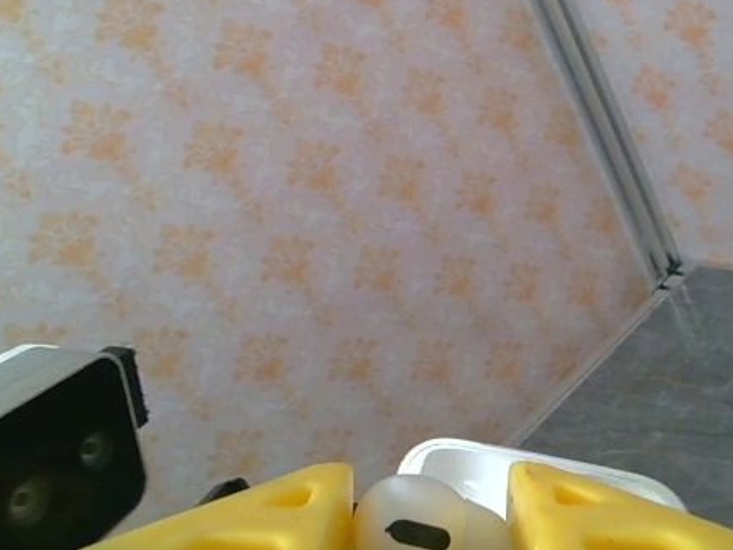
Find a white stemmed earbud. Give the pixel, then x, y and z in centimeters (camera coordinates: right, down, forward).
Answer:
(422, 537), at (0.7, 3.3, 8.3)

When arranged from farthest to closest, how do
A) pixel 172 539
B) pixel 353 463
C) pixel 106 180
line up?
pixel 353 463 → pixel 106 180 → pixel 172 539

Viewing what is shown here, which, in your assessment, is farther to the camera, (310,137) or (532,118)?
(532,118)

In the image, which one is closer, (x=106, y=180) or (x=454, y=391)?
(x=106, y=180)

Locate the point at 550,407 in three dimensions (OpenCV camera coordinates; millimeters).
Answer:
(198, 143, 697)

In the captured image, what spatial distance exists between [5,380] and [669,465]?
54.2 cm

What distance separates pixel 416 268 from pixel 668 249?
0.351 metres

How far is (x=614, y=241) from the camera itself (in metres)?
0.806

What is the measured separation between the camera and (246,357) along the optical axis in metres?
0.635

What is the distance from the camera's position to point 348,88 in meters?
0.640

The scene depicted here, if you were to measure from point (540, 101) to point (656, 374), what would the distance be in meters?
0.328

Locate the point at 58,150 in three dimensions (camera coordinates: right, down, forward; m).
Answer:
(-0.247, -0.101, 0.548)

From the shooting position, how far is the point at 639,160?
765 mm

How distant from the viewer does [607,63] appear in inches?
28.32

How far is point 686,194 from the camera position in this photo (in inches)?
29.09

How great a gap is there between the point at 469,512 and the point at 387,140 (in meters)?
0.602

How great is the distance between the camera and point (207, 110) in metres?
0.591

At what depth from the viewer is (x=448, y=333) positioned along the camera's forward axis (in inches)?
28.50
